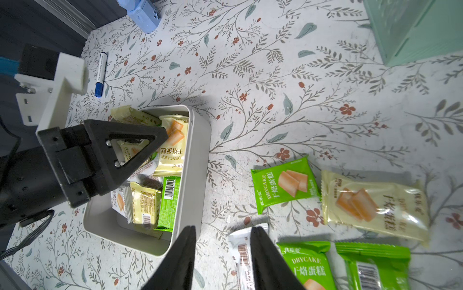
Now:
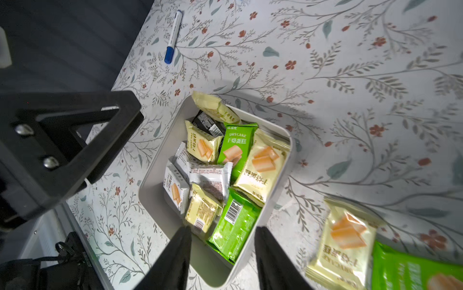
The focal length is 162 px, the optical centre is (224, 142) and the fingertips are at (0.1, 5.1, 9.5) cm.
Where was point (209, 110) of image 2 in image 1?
[127, 118]
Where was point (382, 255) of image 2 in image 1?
[253, 176]
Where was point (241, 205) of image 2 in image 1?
[174, 180]
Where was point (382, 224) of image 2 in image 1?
[256, 158]
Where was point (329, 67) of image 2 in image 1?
[211, 65]
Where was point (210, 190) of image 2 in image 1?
[150, 184]
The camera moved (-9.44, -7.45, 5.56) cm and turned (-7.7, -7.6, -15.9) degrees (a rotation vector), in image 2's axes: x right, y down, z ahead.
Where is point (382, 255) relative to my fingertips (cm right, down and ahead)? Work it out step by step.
Same point in image 1: (253, 176)
Lens distortion: small
Without the rotation = (253, 176) rotated by (7.7, 7.6, 15.9) degrees = (267, 164)
Disparity in x = 267 - 382 = -115 px
Pixels from centre = 267 - 224 = 43 px
Depth = (focal length * move right - pixels from centre * move ahead) / disparity = (162 * (-9.44) - 43 * 5.56) / (-115) = (-1529.28 - 239.08) / (-115) = -1768.36 / (-115) = 15.4 cm
Right of the camera ≈ 15.1 cm
Down from the camera ≈ 10.0 cm
From the fingertips = (right, down, depth) - fingertips = (15.1, 10.0, 15.4) - (0.1, 5.1, 9.5) = (15.0, 4.9, 5.9) cm
Between the fingers? no
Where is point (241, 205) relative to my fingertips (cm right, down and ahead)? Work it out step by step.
Same point in image 1: (174, 180)
Lens distortion: small
Without the rotation = (174, 180) rotated by (7.7, 7.6, 15.9) degrees = (192, 146)
Disparity in y = 146 - 205 = -59 px
Pixels from centre = 146 - 142 = 4 px
Depth = (focal length * move down - pixels from centre * move ahead) / disparity = (162 * (-7.45) - 4 * 5.56) / (-59) = (-1206.9 - 22.24) / (-59) = -1229.14 / (-59) = 20.8 cm
Right of the camera ≈ 2.3 cm
Down from the camera ≈ 7.6 cm
From the fingertips = (right, down, depth) - fingertips = (2.3, 7.6, 20.8) - (0.1, 5.1, 9.5) = (2.2, 2.5, 11.3) cm
Between the fingers? no
